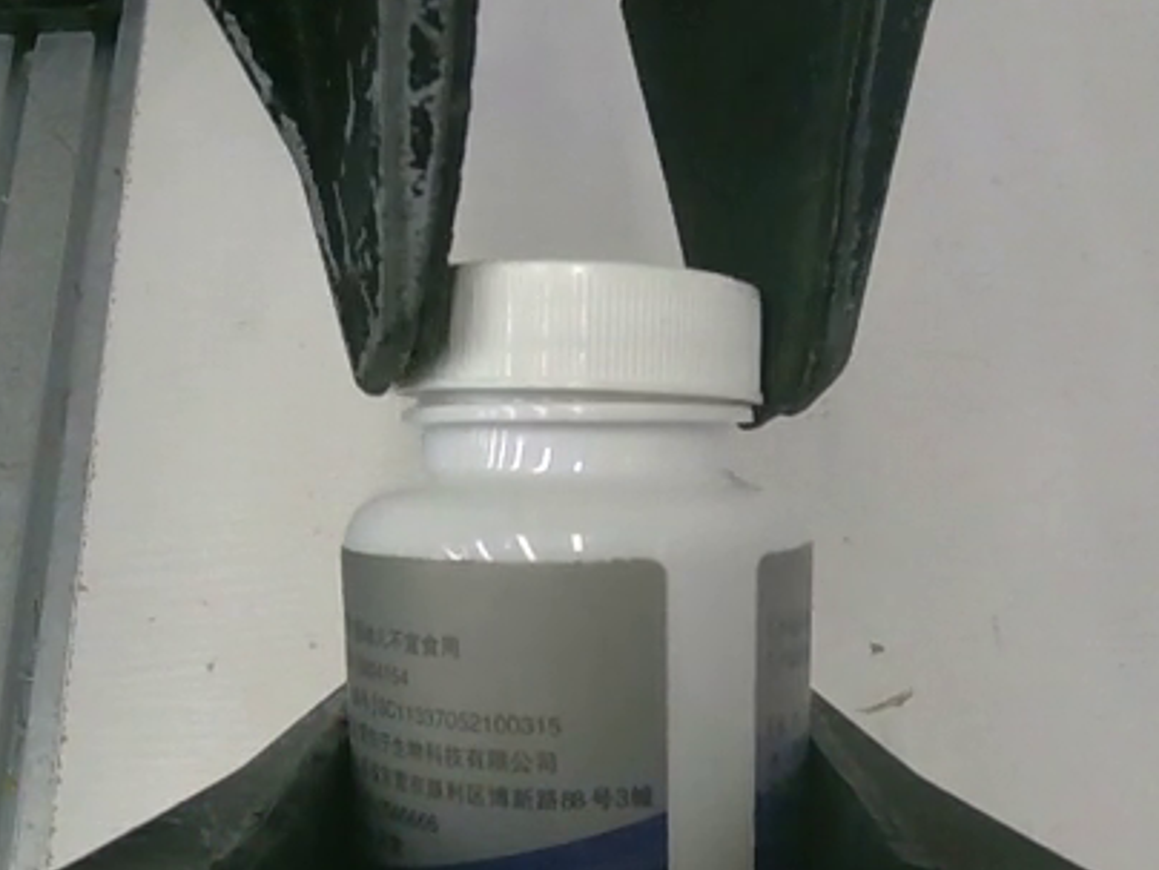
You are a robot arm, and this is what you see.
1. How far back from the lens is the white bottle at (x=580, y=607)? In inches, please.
About 3.9 in.
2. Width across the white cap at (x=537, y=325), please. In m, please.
Maybe 0.011 m.
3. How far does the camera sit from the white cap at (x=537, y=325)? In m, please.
The camera is 0.101 m from the white cap at (x=537, y=325).
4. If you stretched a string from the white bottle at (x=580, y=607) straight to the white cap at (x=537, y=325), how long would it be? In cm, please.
That's roughly 2.6 cm.
